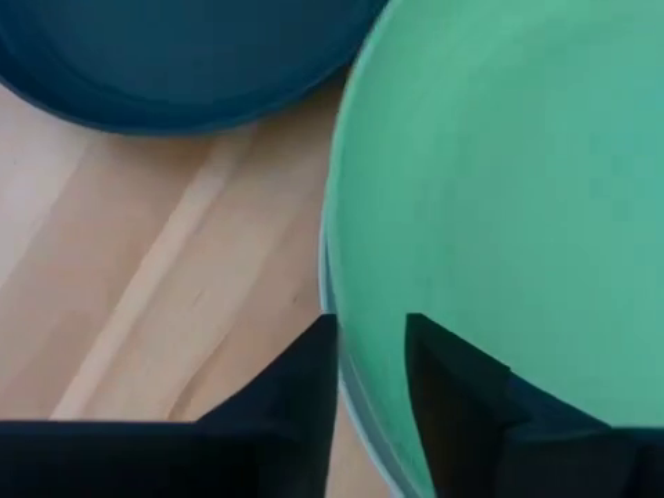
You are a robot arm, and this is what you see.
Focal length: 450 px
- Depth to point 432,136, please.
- It's roughly 16 cm from the lens.
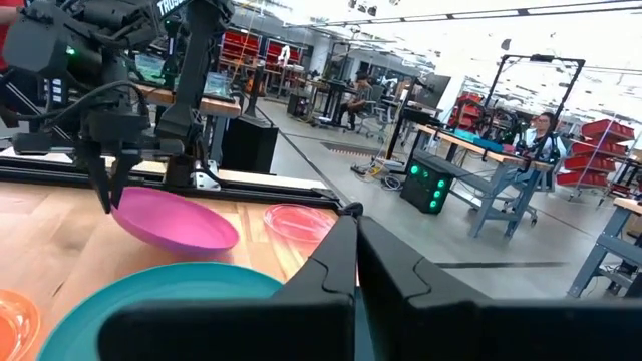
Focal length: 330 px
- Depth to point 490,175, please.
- It's roughly 321 cm from the lens.
